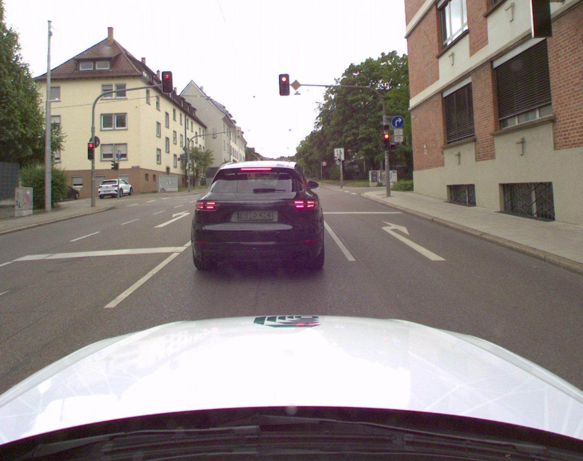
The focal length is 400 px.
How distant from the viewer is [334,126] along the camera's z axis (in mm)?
42951

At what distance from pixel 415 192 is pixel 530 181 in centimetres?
930

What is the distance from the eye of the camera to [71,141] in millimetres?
36174

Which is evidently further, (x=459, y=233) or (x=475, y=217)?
(x=475, y=217)

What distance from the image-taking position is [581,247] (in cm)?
700

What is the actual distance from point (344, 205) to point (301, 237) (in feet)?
37.4

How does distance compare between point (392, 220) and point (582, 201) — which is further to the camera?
point (392, 220)

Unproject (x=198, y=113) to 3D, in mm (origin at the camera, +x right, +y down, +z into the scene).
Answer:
(-16221, -20178, 66350)

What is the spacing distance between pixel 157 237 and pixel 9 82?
15525 millimetres

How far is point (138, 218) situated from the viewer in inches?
557

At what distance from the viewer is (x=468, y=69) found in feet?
42.5

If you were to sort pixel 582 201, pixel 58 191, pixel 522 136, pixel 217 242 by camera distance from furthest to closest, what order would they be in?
pixel 58 191, pixel 522 136, pixel 582 201, pixel 217 242

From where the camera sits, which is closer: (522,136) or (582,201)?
(582,201)

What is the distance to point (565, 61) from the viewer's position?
8.68m

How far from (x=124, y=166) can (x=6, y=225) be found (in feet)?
83.2

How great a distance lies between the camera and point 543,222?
9.48 meters

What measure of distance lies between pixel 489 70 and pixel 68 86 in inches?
1473

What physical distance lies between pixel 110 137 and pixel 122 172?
11.5ft

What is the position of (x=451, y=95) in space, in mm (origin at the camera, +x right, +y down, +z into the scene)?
(6212, -5202, 14994)

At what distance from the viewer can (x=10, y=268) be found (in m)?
6.96

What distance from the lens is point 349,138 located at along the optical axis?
39.7 m

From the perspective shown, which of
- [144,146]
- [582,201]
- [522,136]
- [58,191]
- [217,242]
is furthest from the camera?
[144,146]

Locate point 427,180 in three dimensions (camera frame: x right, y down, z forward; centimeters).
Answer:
(607, -230, 1791)
